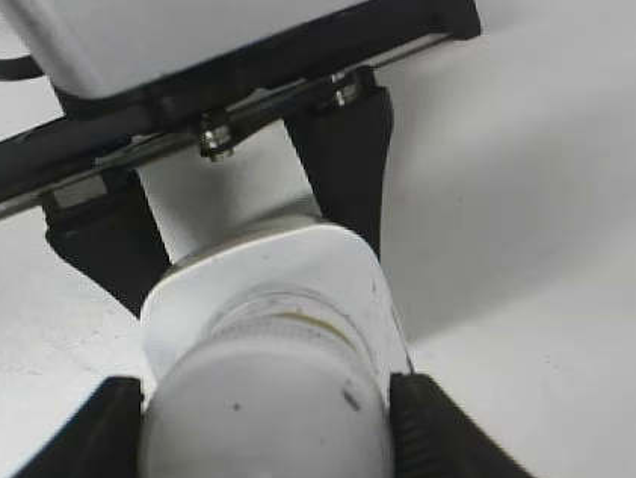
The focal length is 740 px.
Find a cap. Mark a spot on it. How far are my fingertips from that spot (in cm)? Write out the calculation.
Where the fingertips would meet: at (268, 430), depth ~ 12.1 cm
Cap: at (265, 471), depth ~ 10.6 cm
Ahead = object depth - fingertip depth = 10.6 - 12.1 = -1.5 cm
Right of the fingertips ~ 0.0 cm
Down from the fingertips ~ 0.3 cm
Total distance = sqrt(ahead**2 + right**2 + down**2) = sqrt((-1.5)**2 + 0.0**2 + 0.3**2) = 1.5 cm
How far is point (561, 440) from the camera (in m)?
0.254
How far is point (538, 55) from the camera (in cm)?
23.8
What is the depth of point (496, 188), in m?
0.244
